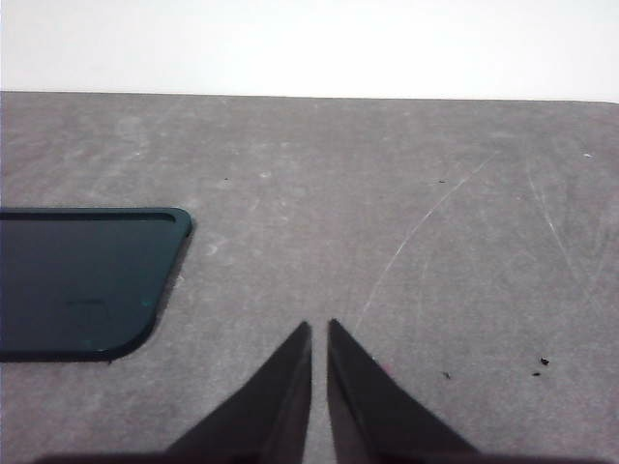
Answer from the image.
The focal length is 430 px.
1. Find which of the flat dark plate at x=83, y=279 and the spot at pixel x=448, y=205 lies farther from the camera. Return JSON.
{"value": "spot at pixel x=448, y=205"}
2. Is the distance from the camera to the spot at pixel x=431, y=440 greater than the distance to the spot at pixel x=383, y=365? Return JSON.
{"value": false}
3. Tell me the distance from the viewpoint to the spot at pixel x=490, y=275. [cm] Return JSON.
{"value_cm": 33.2}
